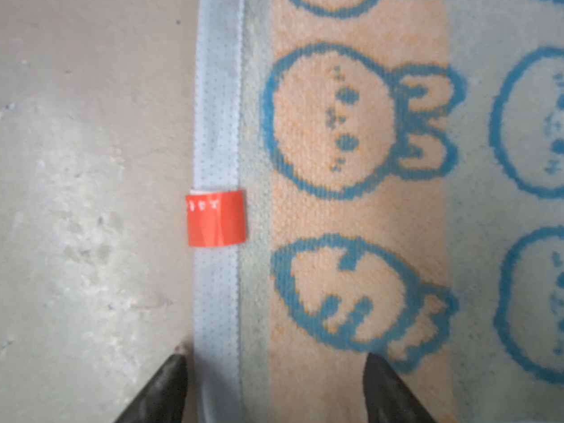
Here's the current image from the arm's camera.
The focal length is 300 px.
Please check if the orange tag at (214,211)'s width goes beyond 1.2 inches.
no
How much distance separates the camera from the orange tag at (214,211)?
3.7 inches
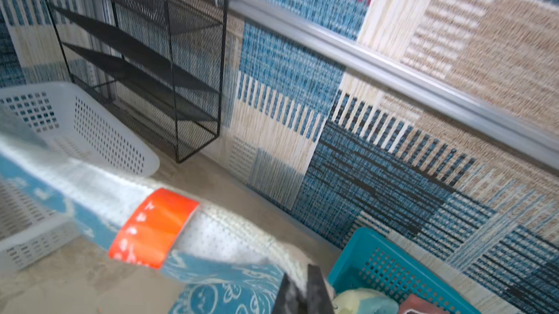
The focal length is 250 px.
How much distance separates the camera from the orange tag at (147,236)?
3.6 inches
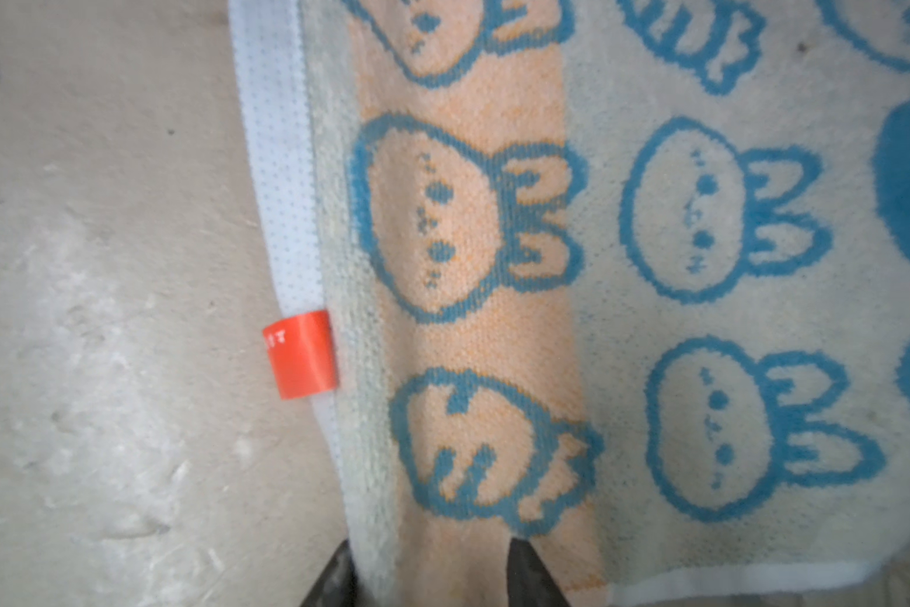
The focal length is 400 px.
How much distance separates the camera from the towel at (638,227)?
4.6 inches
